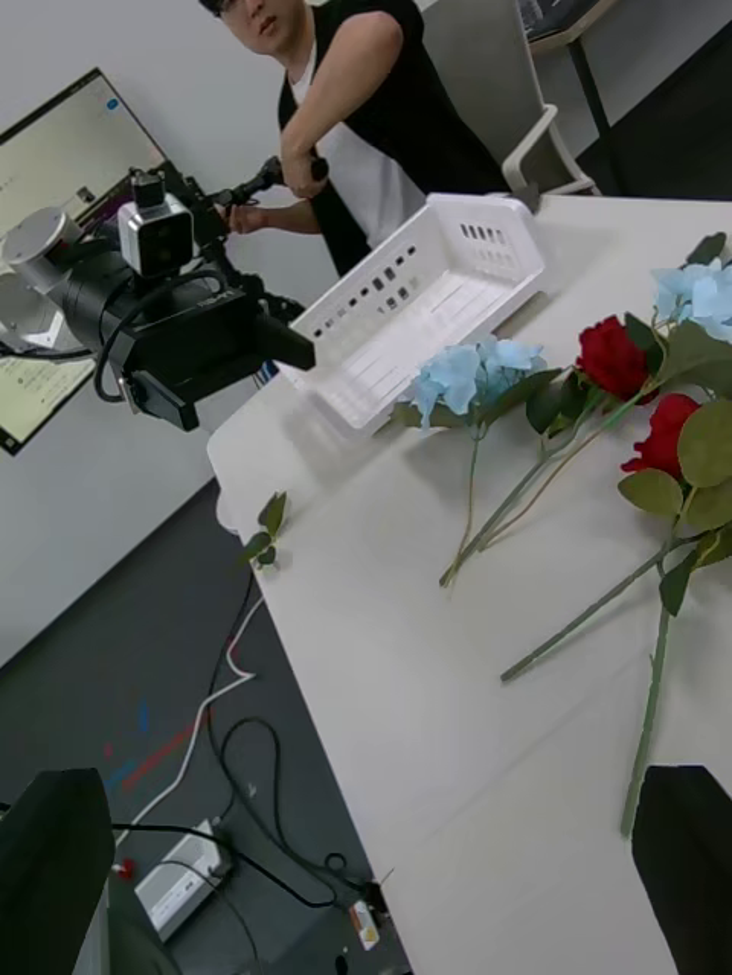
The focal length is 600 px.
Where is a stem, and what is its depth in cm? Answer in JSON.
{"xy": [664, 634], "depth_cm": 41.1}
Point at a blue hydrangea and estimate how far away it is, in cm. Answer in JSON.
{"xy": [456, 377], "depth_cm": 60.2}
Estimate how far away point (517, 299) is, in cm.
77.4
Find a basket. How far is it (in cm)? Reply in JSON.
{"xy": [369, 340], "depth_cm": 99.0}
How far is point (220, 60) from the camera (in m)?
2.090
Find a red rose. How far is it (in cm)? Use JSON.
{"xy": [662, 448], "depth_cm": 44.9}
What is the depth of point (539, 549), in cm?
54.3
